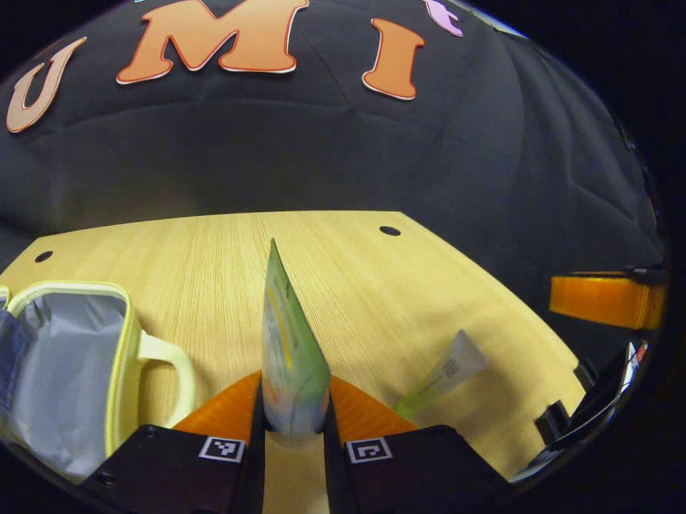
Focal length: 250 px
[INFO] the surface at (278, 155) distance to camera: 0.514m
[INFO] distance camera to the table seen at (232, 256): 0.398m
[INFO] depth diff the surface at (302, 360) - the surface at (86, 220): -0.271m
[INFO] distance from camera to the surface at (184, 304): 0.272m
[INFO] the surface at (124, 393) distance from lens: 0.101m
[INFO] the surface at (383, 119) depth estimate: 0.549m
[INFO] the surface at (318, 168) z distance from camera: 0.573m
